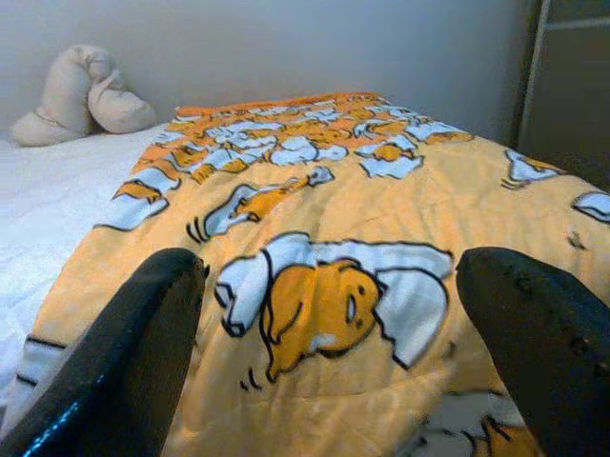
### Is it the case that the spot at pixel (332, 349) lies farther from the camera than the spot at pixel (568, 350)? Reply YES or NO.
YES

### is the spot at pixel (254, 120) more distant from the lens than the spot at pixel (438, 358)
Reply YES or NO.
YES

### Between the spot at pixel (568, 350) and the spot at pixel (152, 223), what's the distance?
Roughly 56.9 centimeters in a straight line.

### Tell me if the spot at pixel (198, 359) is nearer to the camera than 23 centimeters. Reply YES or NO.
NO

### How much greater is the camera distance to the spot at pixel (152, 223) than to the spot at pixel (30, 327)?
The gap is 12.1 centimeters.

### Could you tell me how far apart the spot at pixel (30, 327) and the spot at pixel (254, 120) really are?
About 93.5 centimeters.

